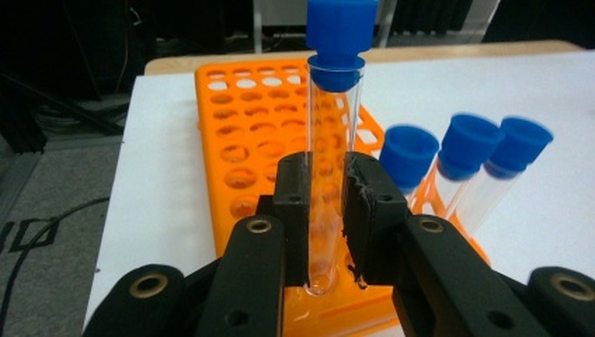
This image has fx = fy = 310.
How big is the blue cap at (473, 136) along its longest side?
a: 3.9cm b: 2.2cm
b: 2.2cm
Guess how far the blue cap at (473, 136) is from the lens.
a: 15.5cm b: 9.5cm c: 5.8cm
b: 9.5cm
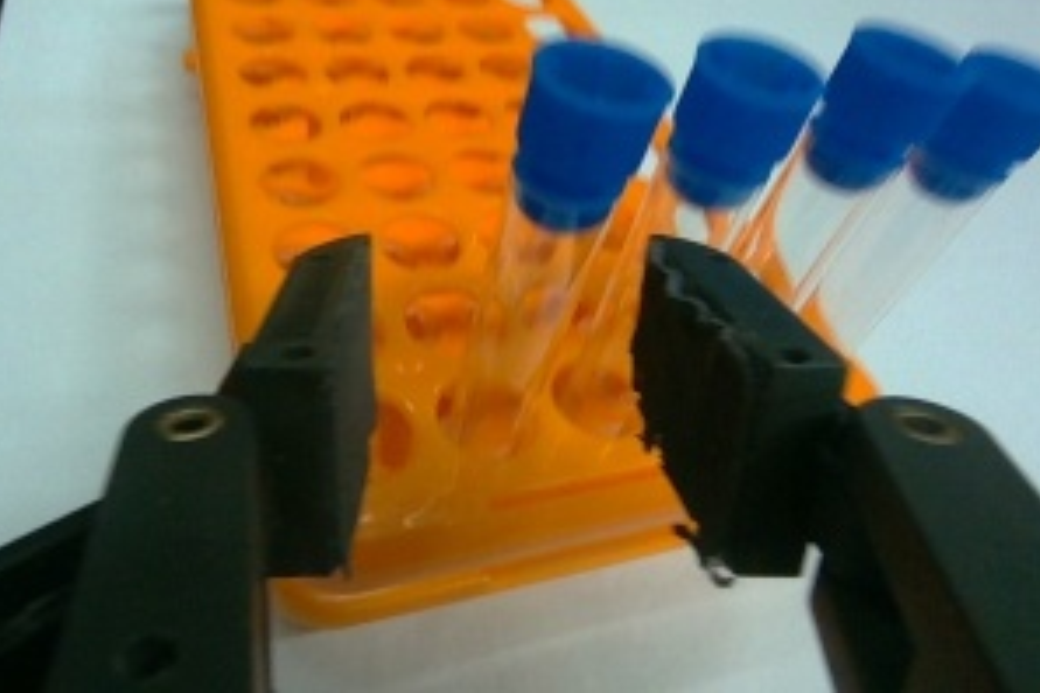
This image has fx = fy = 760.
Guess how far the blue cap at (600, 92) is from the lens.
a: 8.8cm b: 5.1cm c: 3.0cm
a: 8.8cm
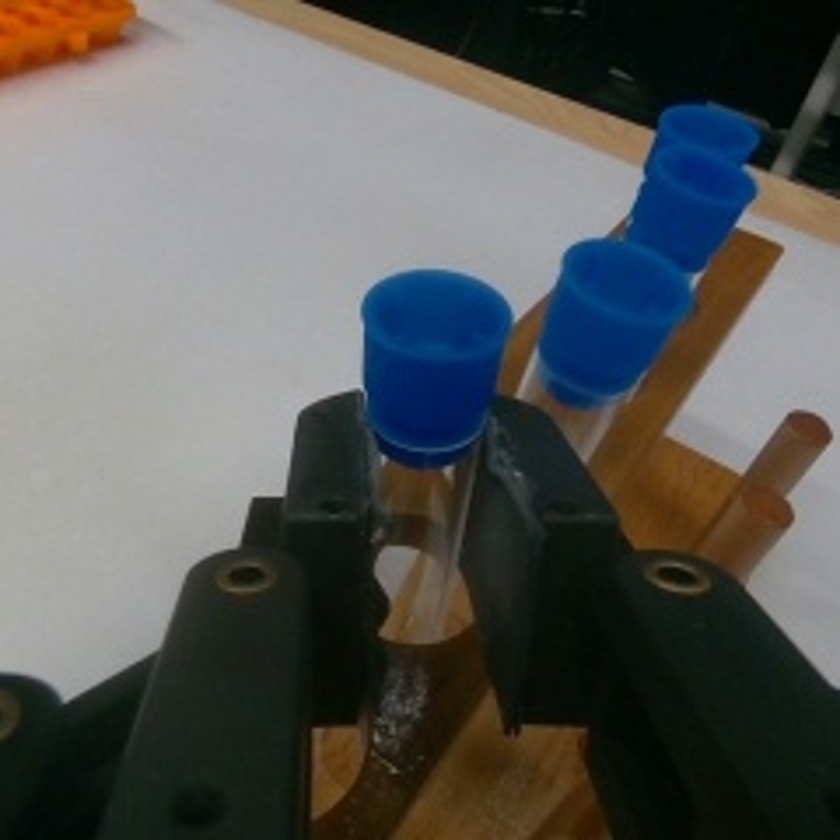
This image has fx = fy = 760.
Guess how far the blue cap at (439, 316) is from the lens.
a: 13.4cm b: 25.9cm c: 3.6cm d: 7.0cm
d: 7.0cm
